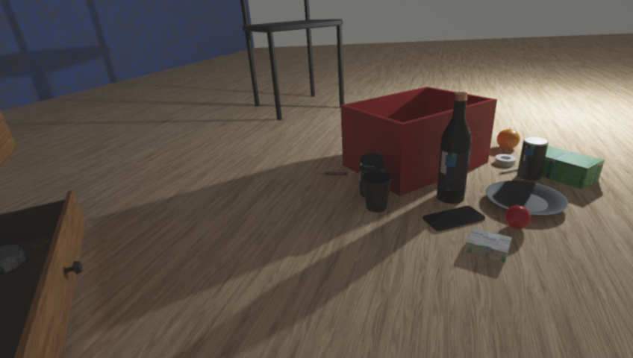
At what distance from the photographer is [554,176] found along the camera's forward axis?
1092 millimetres

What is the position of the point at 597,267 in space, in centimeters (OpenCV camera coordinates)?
(57.8, 18.2, 74.5)

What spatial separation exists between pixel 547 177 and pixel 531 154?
0.11 metres

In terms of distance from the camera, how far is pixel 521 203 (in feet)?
3.22

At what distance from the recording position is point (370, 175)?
3.342 feet

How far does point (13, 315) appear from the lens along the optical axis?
714mm

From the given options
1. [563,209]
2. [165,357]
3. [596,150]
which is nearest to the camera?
[165,357]

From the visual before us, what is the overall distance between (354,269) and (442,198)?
38.6 cm

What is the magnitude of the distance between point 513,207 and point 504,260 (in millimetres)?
161

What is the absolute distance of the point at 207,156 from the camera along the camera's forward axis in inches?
58.55

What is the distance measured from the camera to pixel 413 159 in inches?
41.27

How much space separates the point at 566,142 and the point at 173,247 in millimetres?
1411

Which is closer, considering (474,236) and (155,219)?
(474,236)

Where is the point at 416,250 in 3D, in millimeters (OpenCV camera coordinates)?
(231, 166, 833)

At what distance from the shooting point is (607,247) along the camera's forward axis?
801 mm

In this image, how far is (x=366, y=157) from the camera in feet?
3.41

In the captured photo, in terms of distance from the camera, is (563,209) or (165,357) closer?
(165,357)
